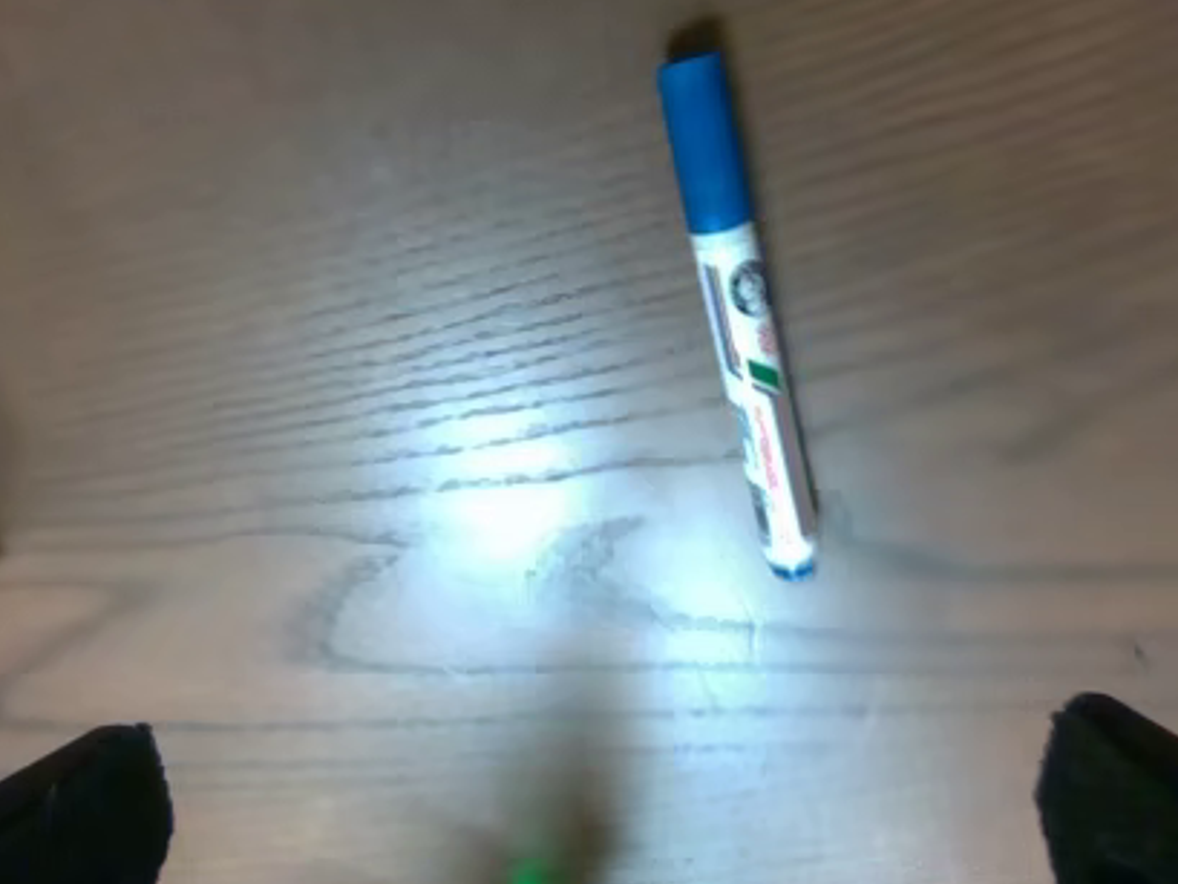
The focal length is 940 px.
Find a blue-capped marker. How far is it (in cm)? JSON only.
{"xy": [692, 84], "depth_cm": 20.1}
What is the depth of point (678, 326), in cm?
24.1
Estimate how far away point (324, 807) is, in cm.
34.6
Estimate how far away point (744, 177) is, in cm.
21.3
